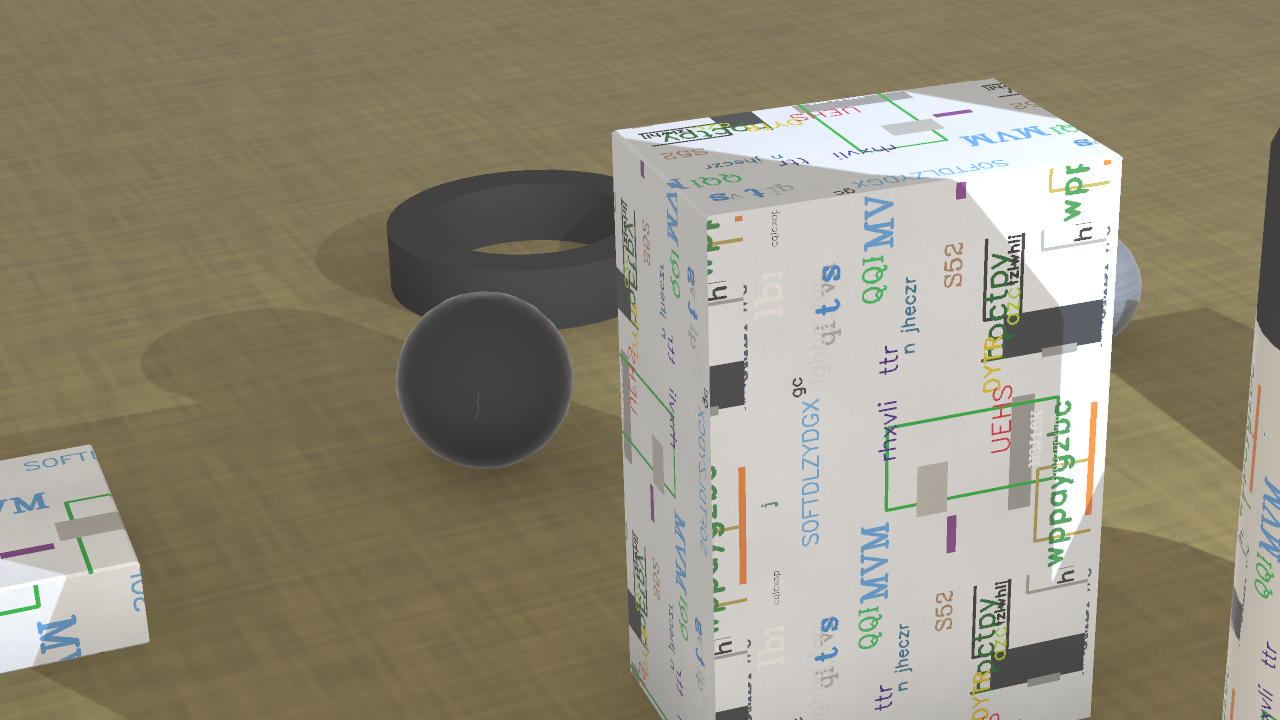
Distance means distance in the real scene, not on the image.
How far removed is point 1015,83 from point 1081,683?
54.8 centimetres

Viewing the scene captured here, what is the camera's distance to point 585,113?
110.3 cm

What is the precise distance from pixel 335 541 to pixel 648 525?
149mm

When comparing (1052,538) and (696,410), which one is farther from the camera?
(1052,538)

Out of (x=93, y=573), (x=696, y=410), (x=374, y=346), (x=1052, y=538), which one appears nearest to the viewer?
(x=696, y=410)

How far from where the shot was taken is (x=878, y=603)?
23.34 inches

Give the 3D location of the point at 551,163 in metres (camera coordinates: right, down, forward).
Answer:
(-0.038, -0.085, 1.042)

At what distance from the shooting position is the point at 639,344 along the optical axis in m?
0.600

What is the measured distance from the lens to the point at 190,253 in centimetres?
95.6

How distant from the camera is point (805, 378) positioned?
561mm

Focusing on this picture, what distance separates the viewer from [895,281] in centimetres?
55.9

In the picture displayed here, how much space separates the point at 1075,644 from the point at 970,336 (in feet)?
0.322

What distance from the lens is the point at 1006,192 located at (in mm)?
559

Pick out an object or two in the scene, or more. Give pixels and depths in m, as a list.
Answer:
- ball (484, 380): 0.740 m

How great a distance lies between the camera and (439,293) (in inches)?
34.62

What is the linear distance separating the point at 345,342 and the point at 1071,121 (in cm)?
37.6

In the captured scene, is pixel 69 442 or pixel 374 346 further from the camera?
pixel 374 346

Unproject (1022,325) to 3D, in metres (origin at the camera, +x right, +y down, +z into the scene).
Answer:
(0.092, -0.008, 0.575)
